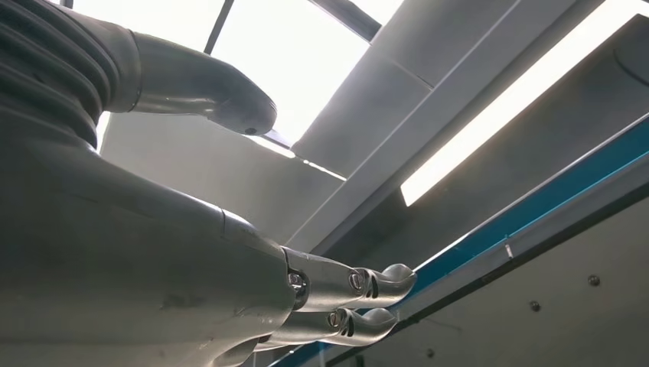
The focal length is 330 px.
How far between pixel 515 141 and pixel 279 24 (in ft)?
5.64

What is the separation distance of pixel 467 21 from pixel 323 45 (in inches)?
36.96

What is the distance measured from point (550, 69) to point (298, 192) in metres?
1.95

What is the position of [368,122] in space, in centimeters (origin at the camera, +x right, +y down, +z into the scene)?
(33.9, -48.9, 248.6)

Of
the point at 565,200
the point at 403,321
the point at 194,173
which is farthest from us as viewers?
the point at 194,173

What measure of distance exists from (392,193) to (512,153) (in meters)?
0.91

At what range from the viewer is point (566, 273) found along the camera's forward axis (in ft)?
5.43

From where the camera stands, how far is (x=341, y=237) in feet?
9.71

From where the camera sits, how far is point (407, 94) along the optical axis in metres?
2.35

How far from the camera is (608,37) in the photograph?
4.292ft

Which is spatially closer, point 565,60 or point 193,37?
point 565,60

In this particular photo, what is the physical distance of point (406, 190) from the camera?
73.80 inches

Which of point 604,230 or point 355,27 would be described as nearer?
point 604,230

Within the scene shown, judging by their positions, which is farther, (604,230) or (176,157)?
(176,157)

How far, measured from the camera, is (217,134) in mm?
2445

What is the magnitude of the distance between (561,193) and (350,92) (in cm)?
150.0

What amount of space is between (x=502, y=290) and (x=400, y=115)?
4.400 ft

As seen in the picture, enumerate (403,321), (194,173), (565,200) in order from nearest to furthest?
1. (565,200)
2. (403,321)
3. (194,173)

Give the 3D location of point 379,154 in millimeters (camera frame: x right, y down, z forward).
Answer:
(433, -261, 2565)

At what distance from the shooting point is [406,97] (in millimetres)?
2358

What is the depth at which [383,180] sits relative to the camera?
2719 millimetres

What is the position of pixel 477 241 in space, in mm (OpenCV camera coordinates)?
(659, 230, 1407)

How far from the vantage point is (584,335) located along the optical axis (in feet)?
5.18
